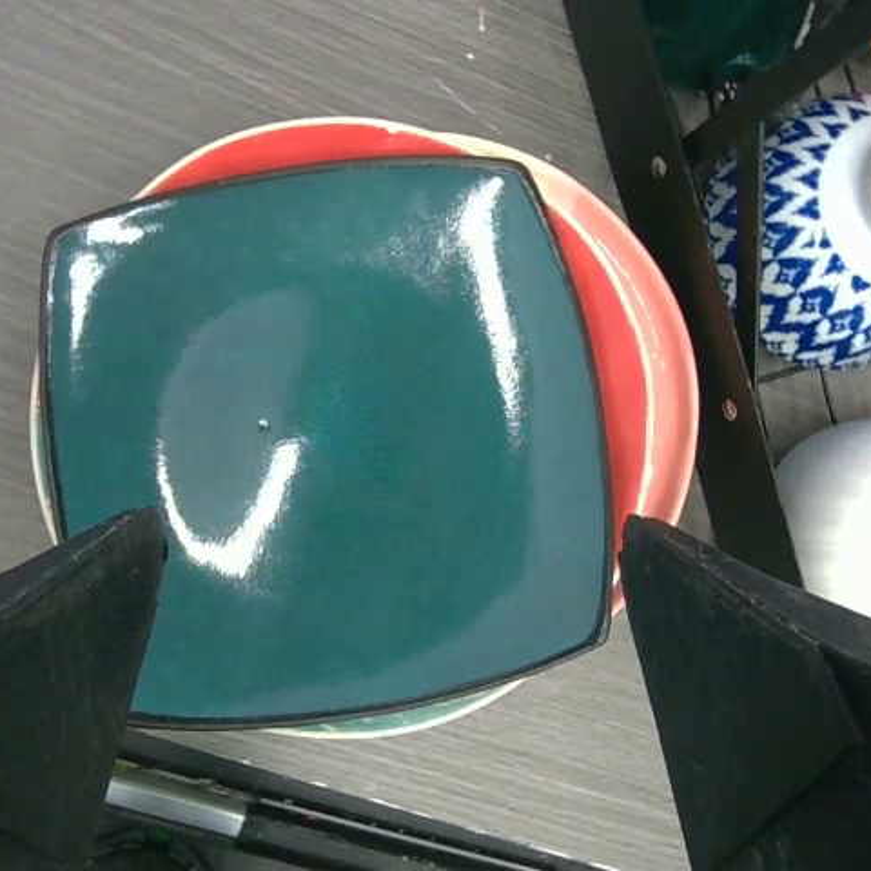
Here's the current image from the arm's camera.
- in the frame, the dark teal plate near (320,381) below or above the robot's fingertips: above
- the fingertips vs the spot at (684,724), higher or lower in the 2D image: higher
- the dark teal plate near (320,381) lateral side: left
